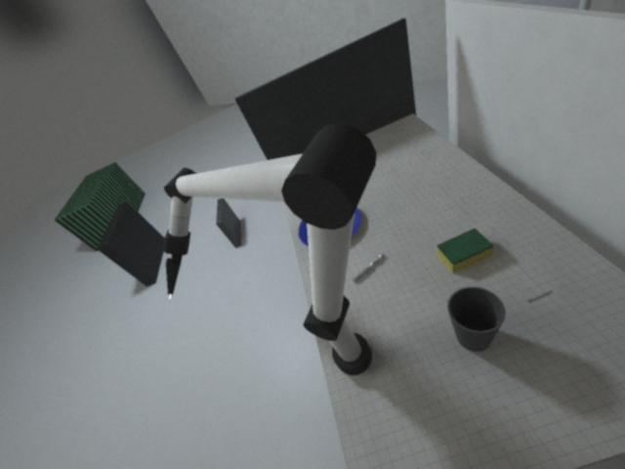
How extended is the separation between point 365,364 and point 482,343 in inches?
8.28

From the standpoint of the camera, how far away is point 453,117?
1.20 m

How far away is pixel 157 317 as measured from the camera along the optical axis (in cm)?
195.0

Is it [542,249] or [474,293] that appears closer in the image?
[474,293]

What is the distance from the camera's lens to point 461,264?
2.105 feet

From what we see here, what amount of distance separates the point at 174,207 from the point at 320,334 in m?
0.46

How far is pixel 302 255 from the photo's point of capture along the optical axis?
33.80 inches

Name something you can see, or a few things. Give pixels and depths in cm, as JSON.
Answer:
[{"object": "cup", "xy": [476, 316], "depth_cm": 55.6}, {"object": "sponge", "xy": [465, 250], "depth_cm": 64.3}]

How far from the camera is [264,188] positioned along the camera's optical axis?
0.979 ft

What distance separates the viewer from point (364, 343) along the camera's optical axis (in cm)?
58.6

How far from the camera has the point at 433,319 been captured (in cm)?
60.6

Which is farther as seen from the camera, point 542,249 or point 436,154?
point 436,154

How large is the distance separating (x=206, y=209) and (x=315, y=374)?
187.1 centimetres

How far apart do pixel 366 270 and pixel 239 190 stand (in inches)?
18.15

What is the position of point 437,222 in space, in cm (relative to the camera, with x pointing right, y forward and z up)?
(32.9, 77.0, 3.2)

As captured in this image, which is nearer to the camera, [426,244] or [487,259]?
[487,259]

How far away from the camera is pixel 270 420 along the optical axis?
1.27 m

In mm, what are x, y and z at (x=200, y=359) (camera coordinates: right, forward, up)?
(-613, 1610, -682)
